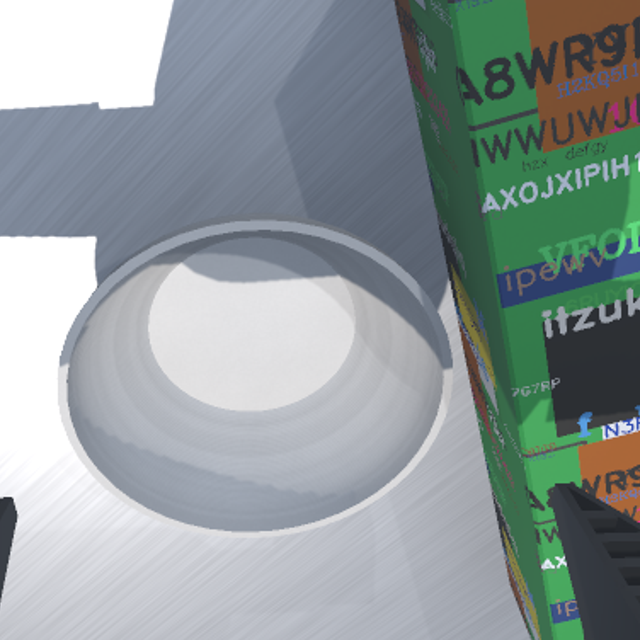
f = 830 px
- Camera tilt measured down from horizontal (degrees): 57
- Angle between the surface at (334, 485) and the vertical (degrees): 22
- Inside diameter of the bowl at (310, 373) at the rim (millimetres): 82
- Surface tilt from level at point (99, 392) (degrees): 61
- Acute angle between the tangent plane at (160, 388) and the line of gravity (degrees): 41
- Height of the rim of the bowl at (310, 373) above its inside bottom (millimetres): 27
